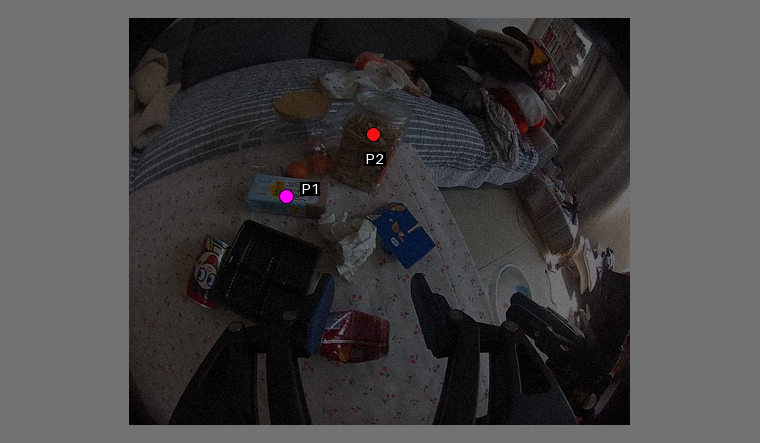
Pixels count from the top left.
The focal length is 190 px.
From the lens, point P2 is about 23.4 centimetres away.
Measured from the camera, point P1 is 23.4 centimetres away.
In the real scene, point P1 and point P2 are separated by 14.3 centimetres, point to point.
